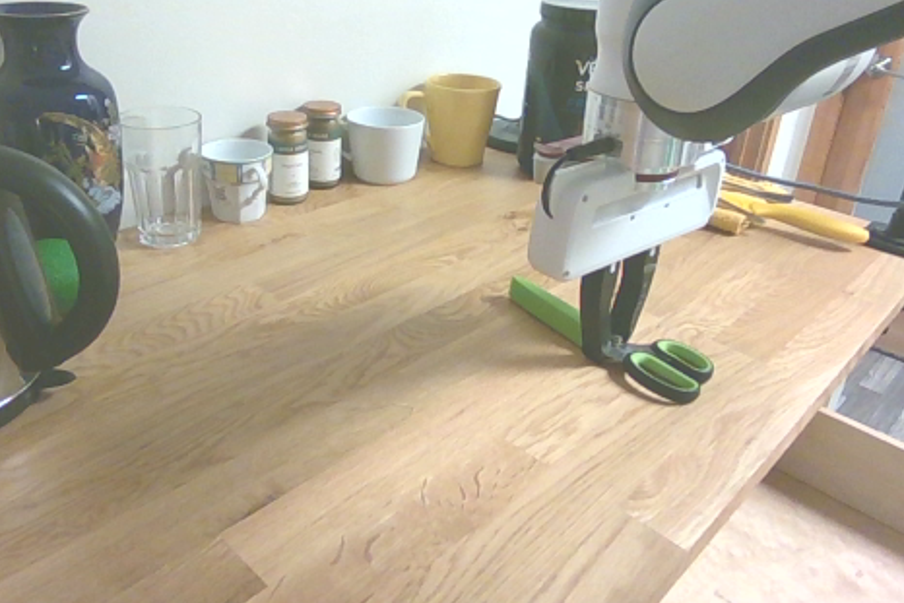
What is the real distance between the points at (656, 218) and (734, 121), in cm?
19.5
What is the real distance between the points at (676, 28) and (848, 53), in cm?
8.1
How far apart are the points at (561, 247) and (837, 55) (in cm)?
21.4
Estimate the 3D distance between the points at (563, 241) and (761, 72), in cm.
18.3
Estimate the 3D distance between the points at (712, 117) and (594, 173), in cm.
12.7
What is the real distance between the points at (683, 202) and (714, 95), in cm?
22.6
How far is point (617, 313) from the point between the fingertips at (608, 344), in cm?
2.9
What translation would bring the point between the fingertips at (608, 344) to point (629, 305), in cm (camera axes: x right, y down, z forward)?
1.7, -3.3, -0.4
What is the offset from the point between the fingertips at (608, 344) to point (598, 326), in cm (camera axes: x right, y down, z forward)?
-1.9, -1.9, -3.8
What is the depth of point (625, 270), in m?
0.636
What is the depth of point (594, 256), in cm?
55.4
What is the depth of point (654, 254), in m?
0.621
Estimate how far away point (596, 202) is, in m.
0.538
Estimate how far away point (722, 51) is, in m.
0.385
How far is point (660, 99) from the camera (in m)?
0.417
